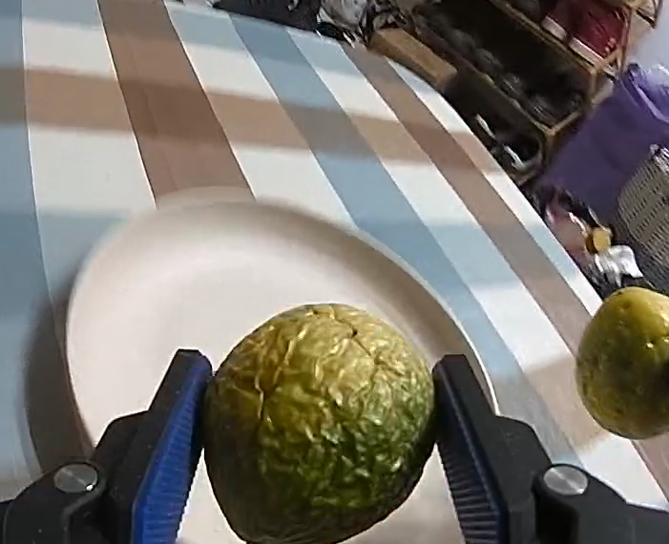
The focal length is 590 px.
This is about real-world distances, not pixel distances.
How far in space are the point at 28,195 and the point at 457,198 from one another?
0.333m

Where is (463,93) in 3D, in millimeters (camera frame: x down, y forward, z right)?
(-575, 1813, 421)

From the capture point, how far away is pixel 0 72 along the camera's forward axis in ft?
0.999

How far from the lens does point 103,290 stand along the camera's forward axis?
22.6 cm

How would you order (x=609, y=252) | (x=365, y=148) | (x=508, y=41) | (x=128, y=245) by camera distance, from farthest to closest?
(x=508, y=41), (x=609, y=252), (x=365, y=148), (x=128, y=245)

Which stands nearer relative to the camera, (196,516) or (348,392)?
(348,392)

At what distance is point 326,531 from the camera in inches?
3.95

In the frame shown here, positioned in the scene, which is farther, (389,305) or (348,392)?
(389,305)

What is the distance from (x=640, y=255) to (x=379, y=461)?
3.850 ft

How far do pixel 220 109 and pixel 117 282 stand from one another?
0.658 ft

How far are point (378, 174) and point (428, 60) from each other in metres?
1.379

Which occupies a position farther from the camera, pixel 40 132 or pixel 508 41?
pixel 508 41

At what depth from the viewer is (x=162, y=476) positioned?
82 millimetres

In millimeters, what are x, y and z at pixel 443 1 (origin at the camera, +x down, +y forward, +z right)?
(-935, 1871, 386)

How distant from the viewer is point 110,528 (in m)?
0.071

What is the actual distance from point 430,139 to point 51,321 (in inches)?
15.70

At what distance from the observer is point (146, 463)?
8.1 centimetres

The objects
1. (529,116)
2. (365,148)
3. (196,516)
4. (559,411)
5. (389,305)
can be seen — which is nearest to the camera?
(196,516)

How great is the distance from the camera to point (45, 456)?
7.28 inches

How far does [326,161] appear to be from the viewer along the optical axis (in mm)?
415

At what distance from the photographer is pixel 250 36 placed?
50.0 centimetres

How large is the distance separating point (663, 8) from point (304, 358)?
1903 mm

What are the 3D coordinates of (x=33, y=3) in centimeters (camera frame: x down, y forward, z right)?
(-20.1, 37.3, -23.1)
